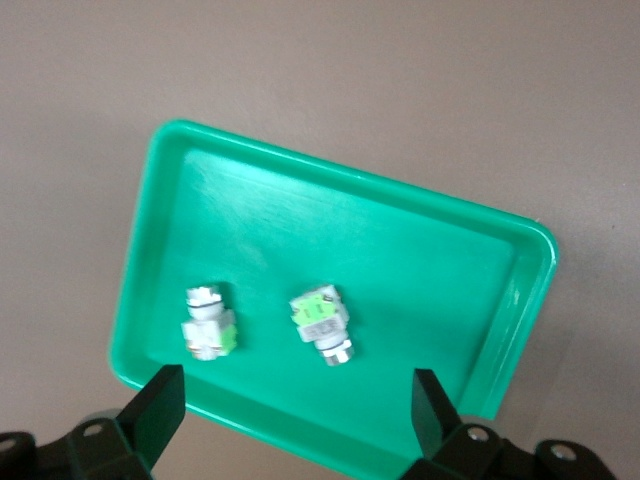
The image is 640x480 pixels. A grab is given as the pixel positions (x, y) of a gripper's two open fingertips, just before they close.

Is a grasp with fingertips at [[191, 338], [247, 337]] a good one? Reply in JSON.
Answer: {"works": true}

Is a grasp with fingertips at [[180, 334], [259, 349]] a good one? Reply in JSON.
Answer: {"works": true}

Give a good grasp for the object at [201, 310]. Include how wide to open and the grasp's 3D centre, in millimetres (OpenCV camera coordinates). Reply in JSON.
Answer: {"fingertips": [[189, 318], [240, 312]], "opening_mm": 51, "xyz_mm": [-99, 65, 353]}

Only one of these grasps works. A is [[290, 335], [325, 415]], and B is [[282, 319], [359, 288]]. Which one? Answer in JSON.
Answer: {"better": "B", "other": "misses"}

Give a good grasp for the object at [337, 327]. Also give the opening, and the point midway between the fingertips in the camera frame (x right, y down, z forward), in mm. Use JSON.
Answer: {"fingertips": [[297, 333], [359, 311]], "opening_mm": 59, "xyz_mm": [4, 68, 337]}

